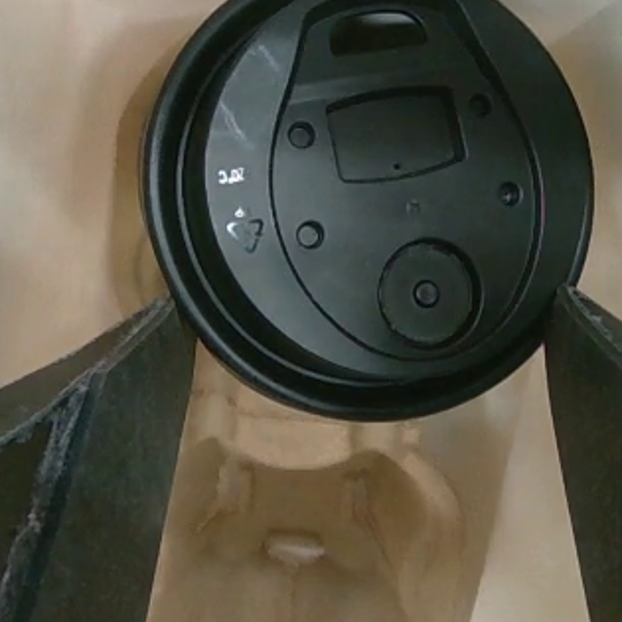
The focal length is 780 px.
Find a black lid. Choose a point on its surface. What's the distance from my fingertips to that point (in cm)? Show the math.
Where the fingertips would meet: at (369, 309), depth ≈ 14.9 cm
Black lid: at (370, 155), depth ≈ 14.7 cm
Forward = object depth - fingertip depth = 14.7 - 14.9 = -0.2 cm
Right of the fingertips ≈ 0.0 cm
Down from the fingertips ≈ -2.9 cm
Straight-line distance = √(forward² + right² + down²) = √((-0.2)² + 0.0² + (-2.9)²) = 2.9 cm
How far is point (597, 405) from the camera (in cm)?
11.6
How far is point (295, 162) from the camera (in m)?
0.144
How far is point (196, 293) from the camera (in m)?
0.142
